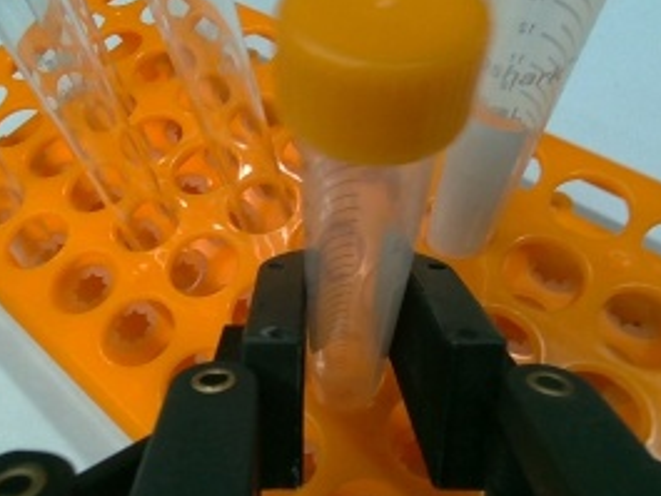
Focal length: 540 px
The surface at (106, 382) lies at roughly 119 mm from the camera.
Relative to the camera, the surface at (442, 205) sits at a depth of 119 mm.
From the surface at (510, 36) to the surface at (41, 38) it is 82 mm.
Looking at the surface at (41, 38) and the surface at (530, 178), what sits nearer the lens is the surface at (41, 38).
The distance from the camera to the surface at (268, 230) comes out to 137 mm.
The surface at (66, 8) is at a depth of 98 mm.
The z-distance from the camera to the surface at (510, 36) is 79 mm.
